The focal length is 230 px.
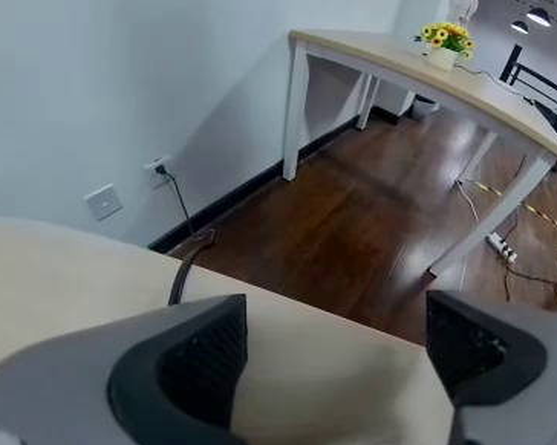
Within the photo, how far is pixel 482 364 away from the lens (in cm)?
4.7

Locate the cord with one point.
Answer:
[182,276]

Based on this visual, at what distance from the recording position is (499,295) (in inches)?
28.70

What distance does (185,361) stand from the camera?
59 millimetres

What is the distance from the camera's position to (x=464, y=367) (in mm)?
56

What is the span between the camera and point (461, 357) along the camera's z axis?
5.8 centimetres
